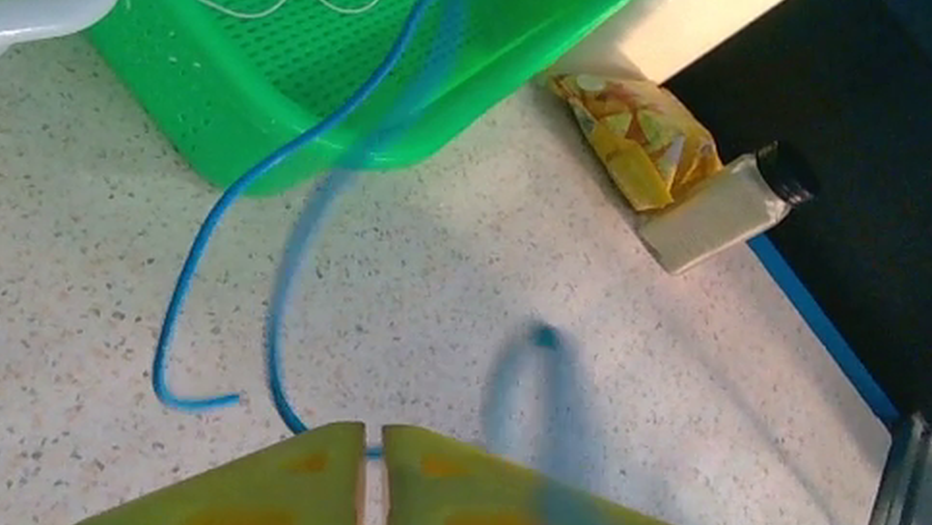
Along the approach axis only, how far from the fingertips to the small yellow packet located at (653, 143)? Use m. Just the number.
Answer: 0.391
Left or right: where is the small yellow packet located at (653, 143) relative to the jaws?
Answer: right
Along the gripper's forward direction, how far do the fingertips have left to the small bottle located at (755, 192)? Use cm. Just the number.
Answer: 34.7
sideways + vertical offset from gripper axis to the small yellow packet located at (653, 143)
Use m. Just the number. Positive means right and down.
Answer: 0.183, 0.125
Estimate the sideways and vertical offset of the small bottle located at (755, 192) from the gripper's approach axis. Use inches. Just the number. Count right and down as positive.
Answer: 9.2, 5.4
